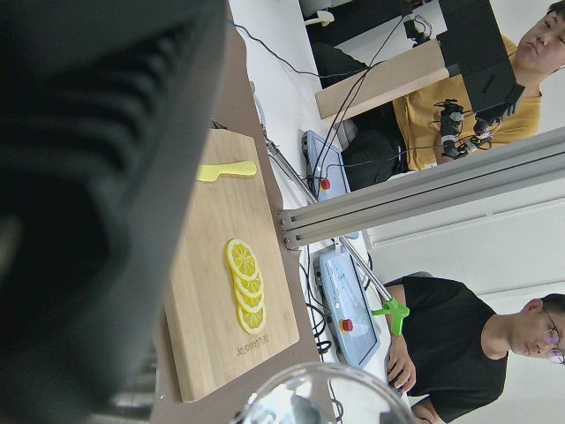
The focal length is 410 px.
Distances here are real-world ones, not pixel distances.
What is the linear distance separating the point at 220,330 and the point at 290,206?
536mm

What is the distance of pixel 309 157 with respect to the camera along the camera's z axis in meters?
1.104

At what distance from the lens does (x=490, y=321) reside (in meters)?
1.424

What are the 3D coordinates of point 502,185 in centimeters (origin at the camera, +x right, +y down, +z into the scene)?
(28.7, -3.2, 53.5)

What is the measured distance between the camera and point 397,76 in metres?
1.215

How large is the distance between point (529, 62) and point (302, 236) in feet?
3.503

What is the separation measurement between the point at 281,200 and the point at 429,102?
109.8 centimetres

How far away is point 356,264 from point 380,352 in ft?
0.958

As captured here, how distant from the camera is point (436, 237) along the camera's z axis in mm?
2427

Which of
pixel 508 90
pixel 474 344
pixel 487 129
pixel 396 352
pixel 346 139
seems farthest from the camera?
pixel 346 139

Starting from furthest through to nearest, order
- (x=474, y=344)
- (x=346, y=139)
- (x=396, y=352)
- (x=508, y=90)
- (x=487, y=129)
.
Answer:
(x=346, y=139) > (x=474, y=344) > (x=396, y=352) > (x=487, y=129) > (x=508, y=90)

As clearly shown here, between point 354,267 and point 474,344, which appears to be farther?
point 474,344

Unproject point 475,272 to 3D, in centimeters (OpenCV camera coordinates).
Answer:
(109.8, 35.5, 233.6)

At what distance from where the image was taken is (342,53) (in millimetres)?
1555

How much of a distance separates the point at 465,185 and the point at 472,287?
6.679 feet

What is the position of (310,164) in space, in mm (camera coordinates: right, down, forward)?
(72, -123, 1098)

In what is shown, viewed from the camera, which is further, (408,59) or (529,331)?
(529,331)

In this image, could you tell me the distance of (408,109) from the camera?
1594 mm

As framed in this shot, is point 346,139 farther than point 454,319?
Yes

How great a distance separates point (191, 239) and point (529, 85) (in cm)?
132.9

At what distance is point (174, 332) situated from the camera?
1.411ft

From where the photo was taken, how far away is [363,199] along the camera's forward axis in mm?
621

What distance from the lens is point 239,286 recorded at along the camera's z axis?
51.5 cm
